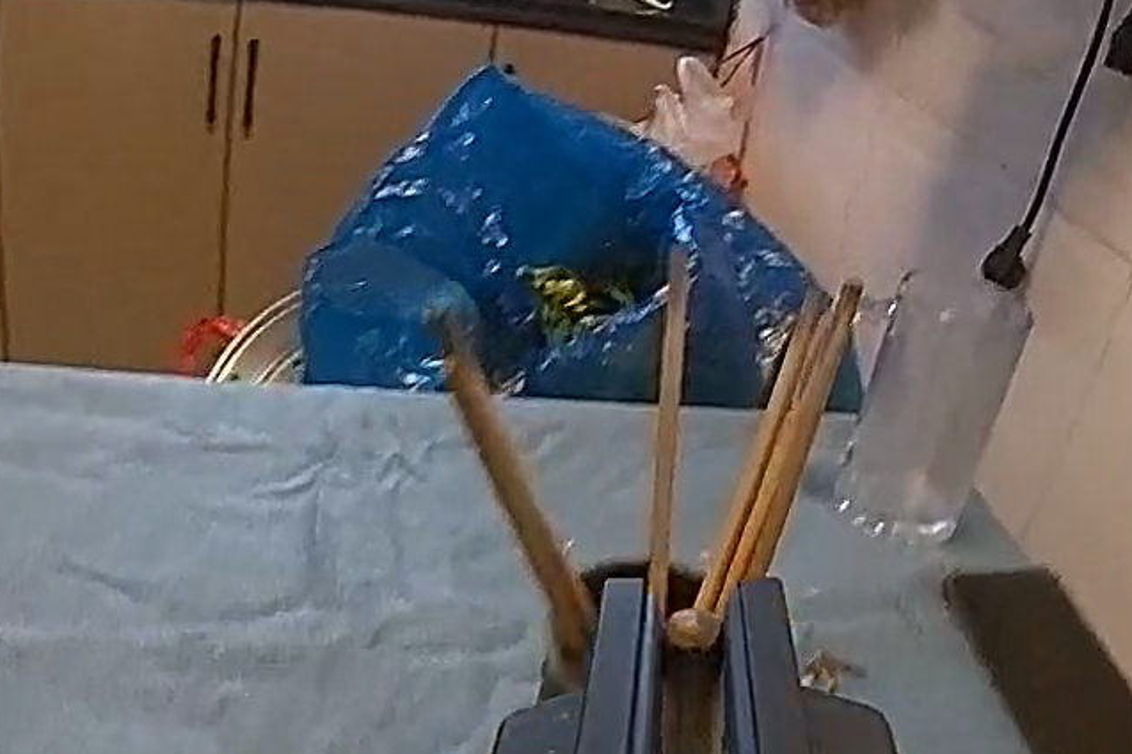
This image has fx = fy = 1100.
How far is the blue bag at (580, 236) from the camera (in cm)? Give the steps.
True span ≈ 38.3 cm
Opposite edges: (339, 222), (787, 249)
Span in pixels = √((787 - 339)² + (249 - 222)²) = 449 px
Depth = focal length × true span / span in pixels = 1100 × 38.3 / 449 = 93.8 cm
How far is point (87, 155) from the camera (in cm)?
138.2
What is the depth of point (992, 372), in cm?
59.5
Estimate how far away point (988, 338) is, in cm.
58.1
